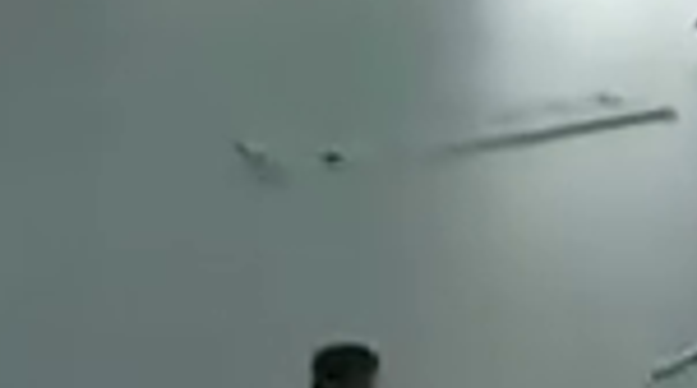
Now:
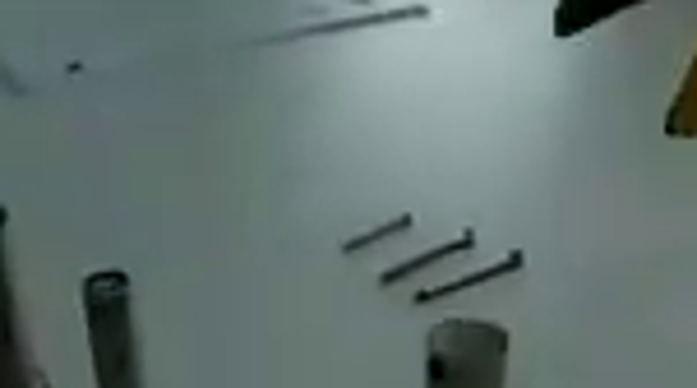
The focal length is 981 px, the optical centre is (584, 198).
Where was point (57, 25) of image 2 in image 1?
[297, 103]
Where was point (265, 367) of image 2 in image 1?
out of view
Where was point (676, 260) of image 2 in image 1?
out of view
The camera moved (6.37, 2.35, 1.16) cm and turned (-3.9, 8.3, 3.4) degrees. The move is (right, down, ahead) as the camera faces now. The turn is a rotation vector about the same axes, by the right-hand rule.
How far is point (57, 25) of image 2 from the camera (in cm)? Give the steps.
In image 1: (297, 103)
Lens distortion: too large to triangulate
Estimated depth ~ 55.2 cm
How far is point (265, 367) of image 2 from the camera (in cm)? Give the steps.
In image 1: out of view, so can't triangulate
Estimated depth ~ 30.3 cm
